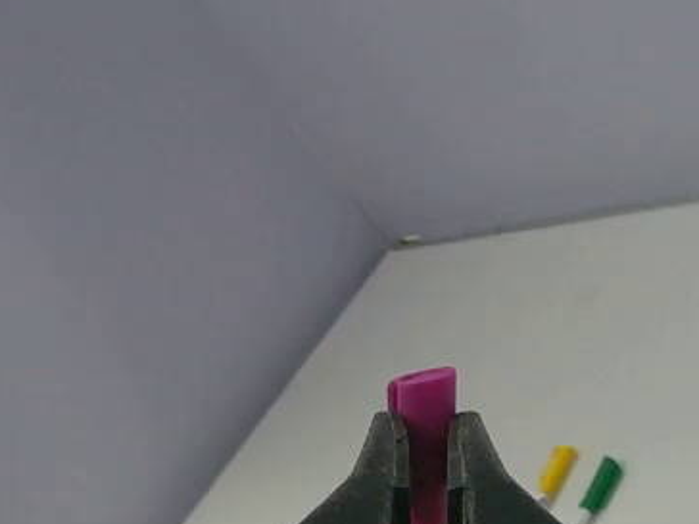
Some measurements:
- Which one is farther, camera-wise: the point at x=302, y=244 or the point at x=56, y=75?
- the point at x=302, y=244
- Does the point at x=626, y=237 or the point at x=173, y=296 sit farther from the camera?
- the point at x=173, y=296
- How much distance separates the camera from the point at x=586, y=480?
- 49.2 centimetres
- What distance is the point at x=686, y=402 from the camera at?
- 49.0 centimetres
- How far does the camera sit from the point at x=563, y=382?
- 58.8 centimetres
